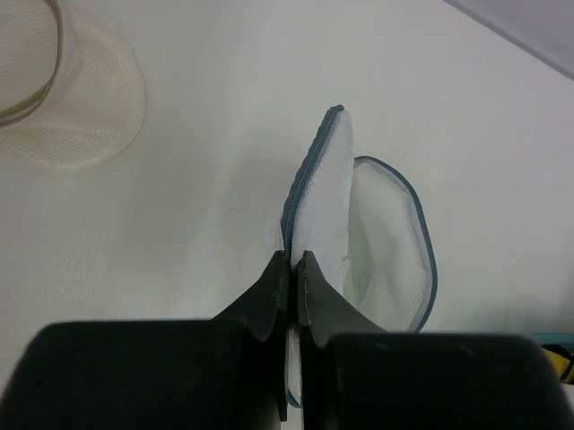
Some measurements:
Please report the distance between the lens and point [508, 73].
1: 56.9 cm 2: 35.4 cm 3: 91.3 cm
1: 56.9 cm
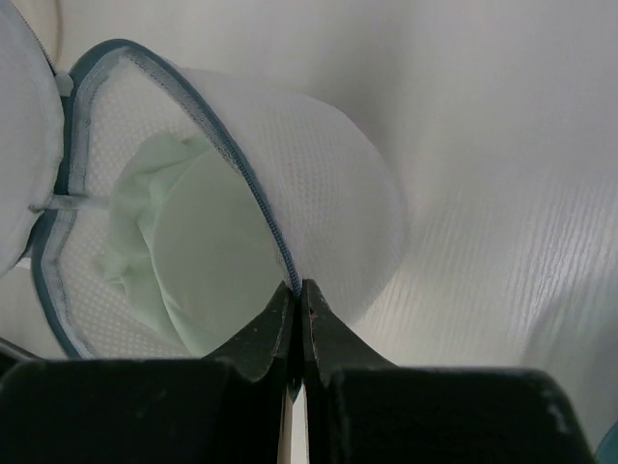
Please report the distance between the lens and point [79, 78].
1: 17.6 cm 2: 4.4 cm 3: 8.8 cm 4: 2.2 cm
1: 17.6 cm
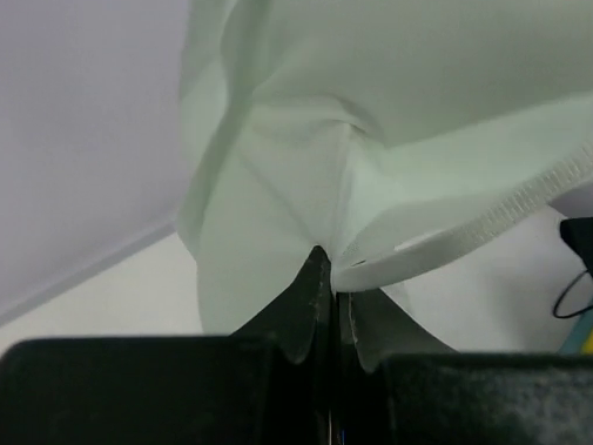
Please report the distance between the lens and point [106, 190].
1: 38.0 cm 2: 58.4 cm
2: 58.4 cm
